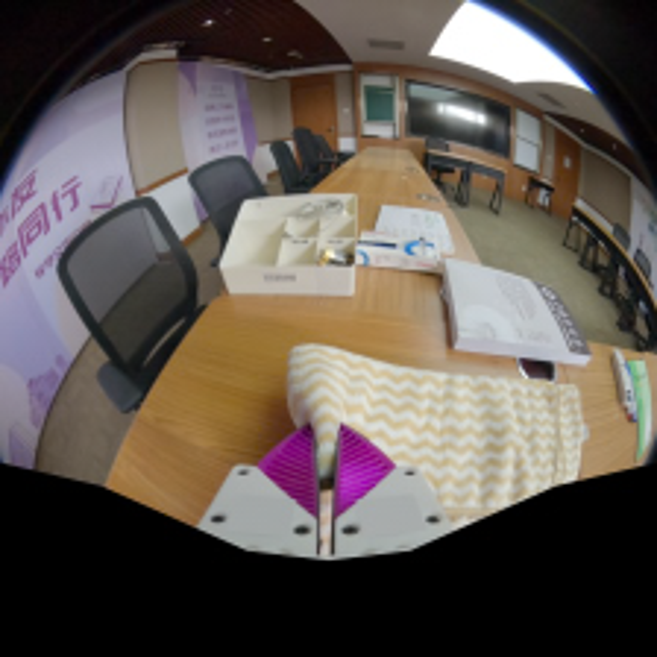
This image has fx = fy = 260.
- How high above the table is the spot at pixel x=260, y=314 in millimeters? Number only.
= 0
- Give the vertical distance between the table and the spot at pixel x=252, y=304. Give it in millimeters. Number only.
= 0
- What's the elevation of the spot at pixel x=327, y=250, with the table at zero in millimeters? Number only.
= 62
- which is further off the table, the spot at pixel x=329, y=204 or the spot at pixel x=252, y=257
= spot at pixel x=329, y=204
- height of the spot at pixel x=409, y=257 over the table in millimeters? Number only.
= 27
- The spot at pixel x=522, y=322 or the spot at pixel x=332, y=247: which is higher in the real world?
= spot at pixel x=332, y=247
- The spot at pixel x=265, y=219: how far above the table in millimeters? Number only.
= 85
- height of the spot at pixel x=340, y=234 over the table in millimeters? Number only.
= 71
